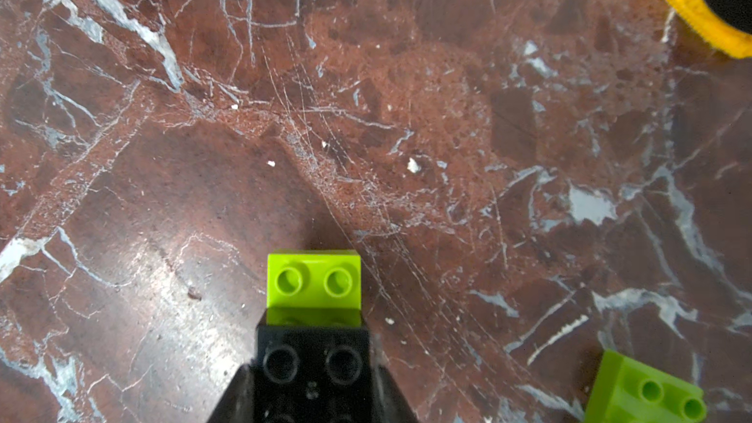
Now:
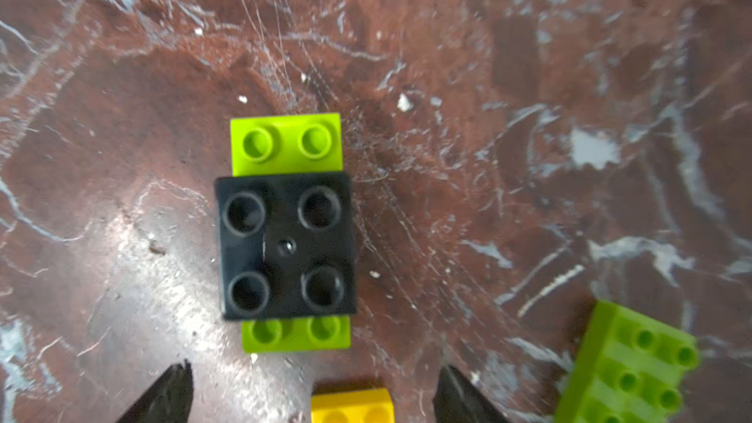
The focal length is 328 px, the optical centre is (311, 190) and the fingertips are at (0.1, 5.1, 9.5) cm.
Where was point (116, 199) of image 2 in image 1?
[161, 250]
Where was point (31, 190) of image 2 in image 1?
[90, 242]
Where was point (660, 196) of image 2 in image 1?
[659, 250]
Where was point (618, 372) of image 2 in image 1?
[626, 422]
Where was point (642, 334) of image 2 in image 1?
[648, 385]
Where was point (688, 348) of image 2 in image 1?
[695, 400]
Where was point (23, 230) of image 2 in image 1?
[80, 277]
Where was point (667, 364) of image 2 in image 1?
[675, 416]
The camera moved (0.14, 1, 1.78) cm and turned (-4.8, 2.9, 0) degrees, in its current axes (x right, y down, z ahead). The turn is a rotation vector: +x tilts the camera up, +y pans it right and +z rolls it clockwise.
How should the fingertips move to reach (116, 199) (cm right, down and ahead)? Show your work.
Match in image 1: (161, 250)
Lens distortion: small
Without the rotation = (161, 250) rotated by (4.8, -2.9, 0) degrees = (142, 223)
Disparity in x = 142 - 116 = 26 px
Pixels from centre = 142 - 311 = -169 px
Depth = (focal length * move right - pixels from centre * move ahead) / disparity = (328 * 0.14 - (-169) * 1.78) / 26 = (45.92 - (-300.82)) / 26 = 346.74 / 26 = 13.3 cm
Right of the camera = (x - centre x) * depth / focal length = (116 - 311) * 13.3 / 328 = -7.9 cm
Down from the camera = (y - centre y) * depth / focal length = (199 - 190) * 13.3 / 328 = 0.4 cm
Offset = (right, down, depth) - fingertips = (-7.9, 0.4, 13.3) - (0.1, 5.1, 9.5) = (-8.0, -4.7, 3.8) cm
Is that point where the fingertips would close? no
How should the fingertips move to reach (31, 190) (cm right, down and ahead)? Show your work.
Match in image 1: (90, 242)
Lens distortion: small
Without the rotation = (90, 242) rotated by (4.8, -2.9, 0) degrees = (67, 216)
Disparity in x = 67 - 31 = 36 px
Pixels from centre = 67 - 311 = -244 px
Depth = (focal length * move right - pixels from centre * move ahead) / disparity = (328 * 0.14 - (-244) * 1.78) / 36 = (45.92 - (-434.32)) / 36 = 480.24 / 36 = 13.3 cm
Right of the camera = (x - centre x) * depth / focal length = (31 - 311) * 13.3 / 328 = -11.4 cm
Down from the camera = (y - centre y) * depth / focal length = (190 - 190) * 13.3 / 328 = 0.0 cm
Offset = (right, down, depth) - fingertips = (-11.4, 0.0, 13.3) - (0.1, 5.1, 9.5) = (-11.5, -5.1, 3.8) cm
Is that point where the fingertips would close? no
